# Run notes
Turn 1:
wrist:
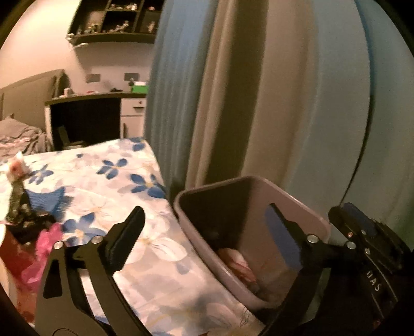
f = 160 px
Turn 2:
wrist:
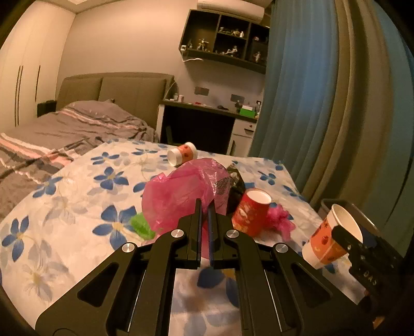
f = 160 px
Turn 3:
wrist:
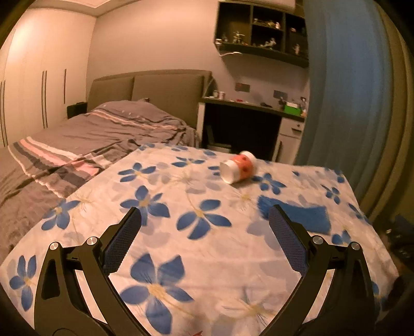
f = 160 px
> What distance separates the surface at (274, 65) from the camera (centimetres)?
approximately 147.7 cm
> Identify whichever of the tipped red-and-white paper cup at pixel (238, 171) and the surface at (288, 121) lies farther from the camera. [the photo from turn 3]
the surface at (288, 121)
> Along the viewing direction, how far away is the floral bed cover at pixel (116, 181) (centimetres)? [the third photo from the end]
approximately 32.7 cm
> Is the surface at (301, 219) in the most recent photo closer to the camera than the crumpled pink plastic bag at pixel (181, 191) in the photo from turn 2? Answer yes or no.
no
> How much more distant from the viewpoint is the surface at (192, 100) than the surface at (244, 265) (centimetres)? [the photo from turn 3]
approximately 136.5 cm
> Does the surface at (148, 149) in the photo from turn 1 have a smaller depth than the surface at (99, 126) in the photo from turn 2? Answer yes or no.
yes
